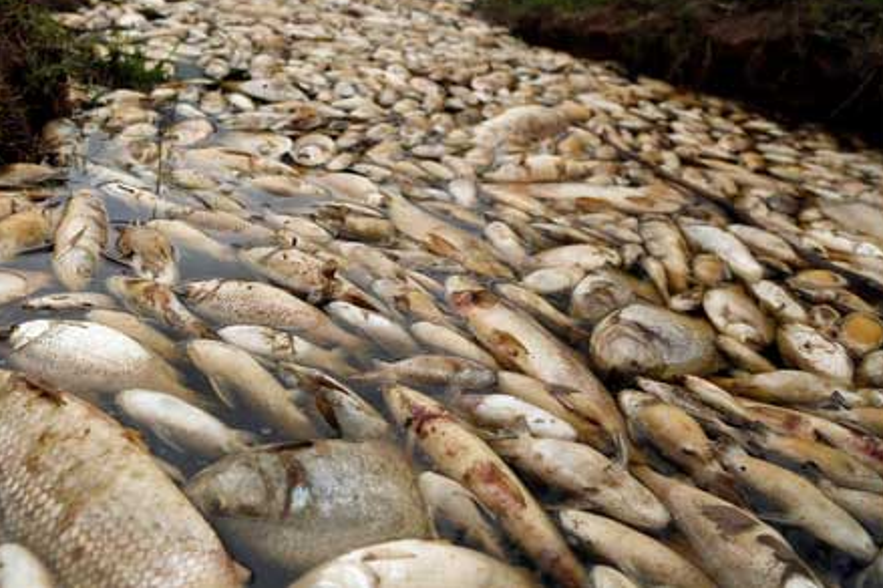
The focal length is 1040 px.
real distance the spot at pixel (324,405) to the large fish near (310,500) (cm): 17.8
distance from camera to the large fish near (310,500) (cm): 113.3
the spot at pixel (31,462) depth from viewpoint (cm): 113.0
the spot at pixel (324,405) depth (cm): 129.6
